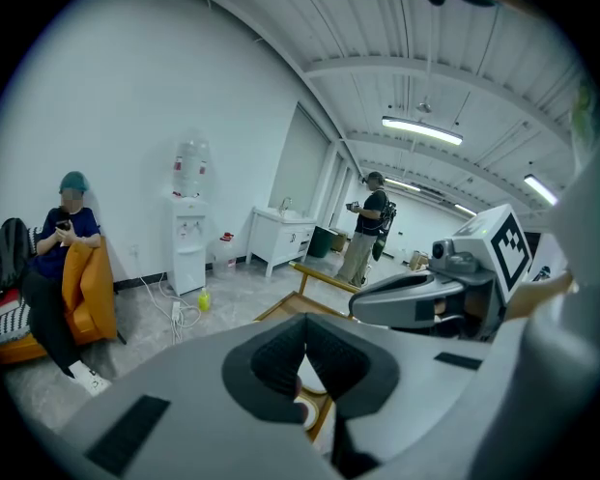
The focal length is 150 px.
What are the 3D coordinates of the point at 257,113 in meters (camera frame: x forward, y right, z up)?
(1.296, -0.477, 1.429)

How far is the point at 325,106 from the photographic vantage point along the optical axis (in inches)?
75.73

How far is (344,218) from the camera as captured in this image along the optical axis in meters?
4.904

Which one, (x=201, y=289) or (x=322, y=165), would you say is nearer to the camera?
(x=201, y=289)

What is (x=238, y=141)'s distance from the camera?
50.61 inches

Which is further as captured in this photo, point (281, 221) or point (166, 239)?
point (281, 221)

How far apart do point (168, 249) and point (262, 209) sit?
1188 mm

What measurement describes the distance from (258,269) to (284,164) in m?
1.633

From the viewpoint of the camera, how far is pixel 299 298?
59.4 centimetres

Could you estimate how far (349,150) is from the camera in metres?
3.379

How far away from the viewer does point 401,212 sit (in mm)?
4431

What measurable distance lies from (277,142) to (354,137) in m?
2.115

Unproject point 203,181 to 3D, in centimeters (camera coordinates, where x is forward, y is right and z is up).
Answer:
(104.2, -81.1, 49.6)

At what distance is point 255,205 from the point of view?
1842 millimetres

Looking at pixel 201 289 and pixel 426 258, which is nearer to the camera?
pixel 201 289

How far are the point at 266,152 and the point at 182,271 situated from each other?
1.624m

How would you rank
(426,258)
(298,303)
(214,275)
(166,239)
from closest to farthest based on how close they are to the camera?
(298,303)
(166,239)
(214,275)
(426,258)

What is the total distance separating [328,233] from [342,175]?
7.329 ft

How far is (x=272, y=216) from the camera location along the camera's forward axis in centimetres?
169.2

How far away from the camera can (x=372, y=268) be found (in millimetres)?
3416

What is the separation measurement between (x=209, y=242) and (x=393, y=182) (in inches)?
206.39

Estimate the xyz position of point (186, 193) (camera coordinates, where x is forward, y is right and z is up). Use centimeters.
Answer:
(95.7, -89.8, 37.0)

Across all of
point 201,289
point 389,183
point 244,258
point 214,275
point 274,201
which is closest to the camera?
point 201,289
